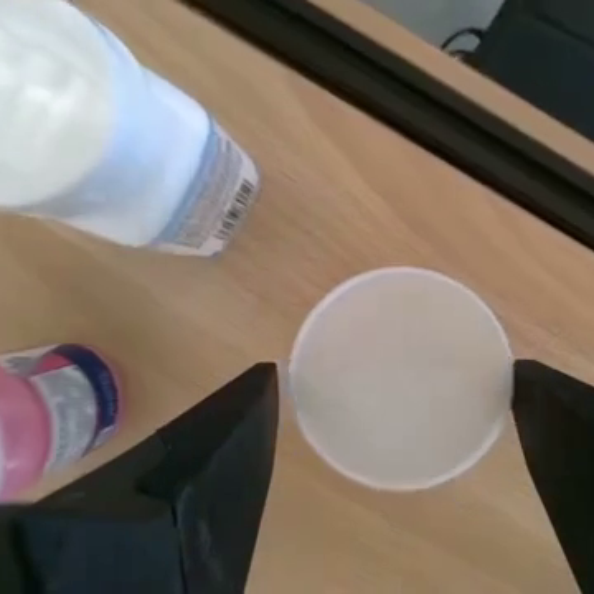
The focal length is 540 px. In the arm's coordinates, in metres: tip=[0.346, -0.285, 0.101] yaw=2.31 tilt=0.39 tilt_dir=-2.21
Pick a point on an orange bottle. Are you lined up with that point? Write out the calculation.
Orange bottle: pixel (400, 378)
Going straight down, the gripper lands at: (399, 387)
Offset right in the picture ≈ 0.001 m
Offset up in the picture ≈ 0.002 m
Picture right, in the arm's axes = (cos(yaw), sin(yaw)) = (cos(2.31), sin(2.31)) = (-0.674, 0.739)
Picture up, in the arm's axes = (-sin(yaw), cos(yaw)) = (-0.739, -0.674)
Move = offset right × picture right + offset up × picture up = 0.001 × (-0.674, 0.739) + 0.002 × (-0.739, -0.674) = (-0.002, -0.001) m
Target = tip + move = (0.346, -0.285) + (-0.002, -0.001) = (0.344, -0.286) m
Length of the move = √((-0.002)² + (-0.001)²) = 0.002 m
Lined up (within 0.02 m)? 0.002 < 0.02, so yes
